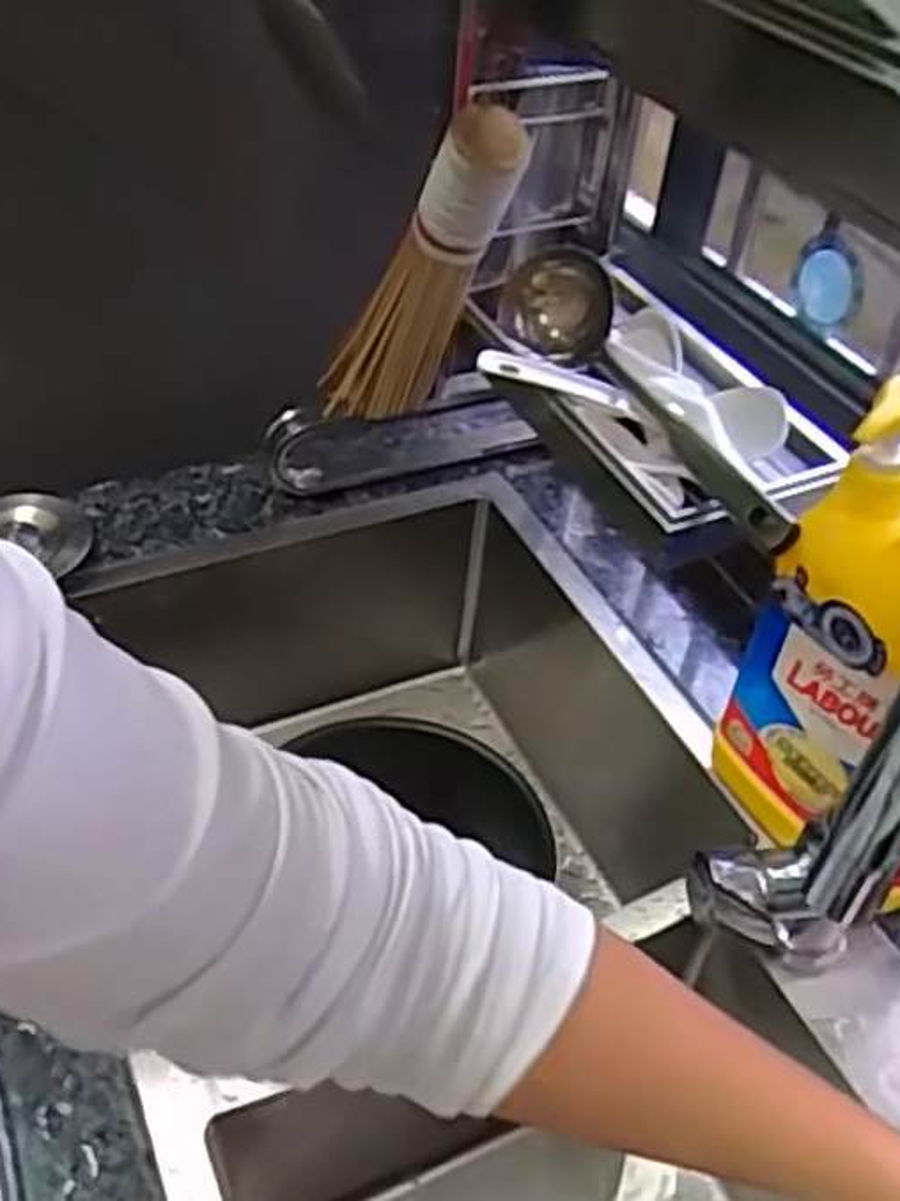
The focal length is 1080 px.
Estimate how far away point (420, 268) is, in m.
0.702
